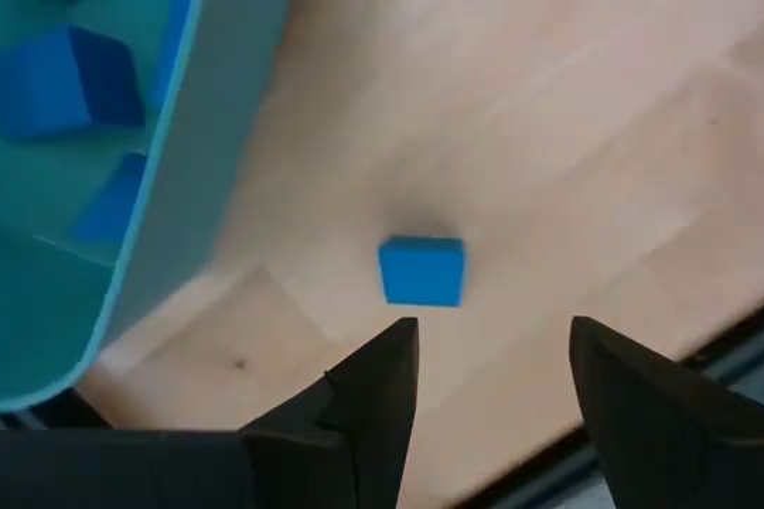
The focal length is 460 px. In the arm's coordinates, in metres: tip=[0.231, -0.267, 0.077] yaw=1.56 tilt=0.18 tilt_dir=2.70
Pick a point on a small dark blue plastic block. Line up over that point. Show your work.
Small dark blue plastic block: pixel (102, 225)
Going straight down, the gripper lands at: (455, 270)
Offset right in the image ~ -0.150 m
Offset up in the image ~ 0.018 m
Image right, in the arm's axes = (cos(yaw), sin(yaw)) = (cos(1.56), sin(1.56)) = (0.011, 1.000)
Image up, in the arm's axes = (-sin(yaw), cos(yaw)) = (-1.000, 0.011)
Move = offset right * image right + offset up * image up = -0.150 * (0.011, 1.000) + 0.018 * (-1.000, 0.011) = (-0.020, -0.150) m
Goal = tip + move = (0.231, -0.267) + (-0.020, -0.150) = (0.211, -0.417) m
Distance to move = sqrt((-0.020)**2 + (-0.150)**2) = 0.151 m
Lined up before moving (within 0.02 m)? 0.151 >= 0.02, so no
